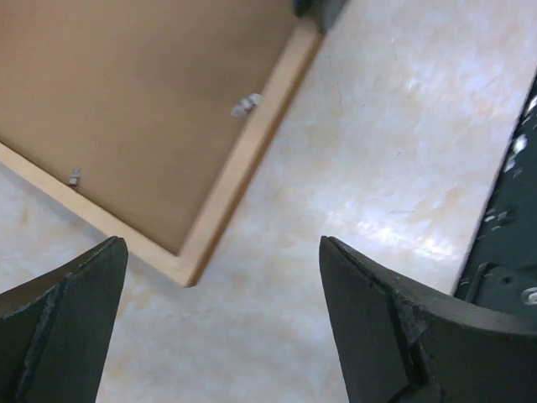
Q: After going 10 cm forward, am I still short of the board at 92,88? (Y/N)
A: Y
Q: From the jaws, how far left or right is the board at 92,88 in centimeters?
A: 11.2 cm left
